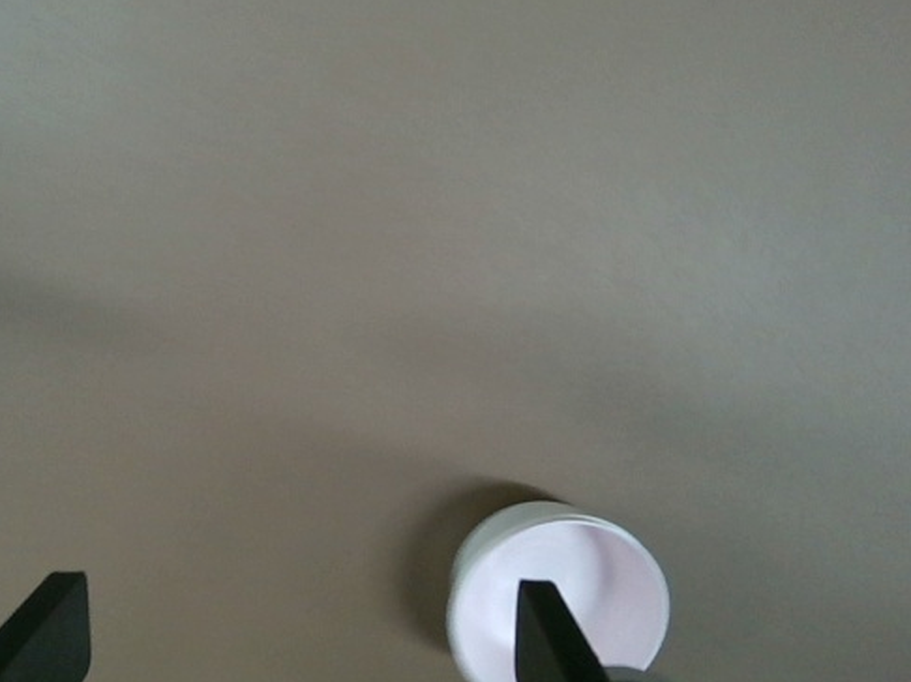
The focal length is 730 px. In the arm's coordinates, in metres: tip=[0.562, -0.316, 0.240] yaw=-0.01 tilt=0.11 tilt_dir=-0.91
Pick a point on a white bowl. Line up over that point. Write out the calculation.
White bowl: at (478, 587)
Spot straight below the gripper: (300, 381)
Offset right in the image ≈ 0.094 m
Offset up in the image ≈ -0.111 m
Image right, in the arm's axes = (cos(yaw), sin(yaw)) = (cos(-0.01), sin(-0.01)) = (1.000, -0.010)
Image up, in the arm's axes = (-sin(yaw), cos(yaw)) = (0.010, 1.000)
Move = offset right × image right + offset up × image up = 0.094 × (1.000, -0.010) + (-0.111) × (0.010, 1.000) = (0.093, -0.112) m
New position = tip + move = (0.562, -0.316) + (0.093, -0.112) = (0.655, -0.428) m
Length of the move = √(0.093² + (-0.112)²) = 0.146 m
Lined up already (within 0.02 m)? 0.146 ≥ 0.02, so no
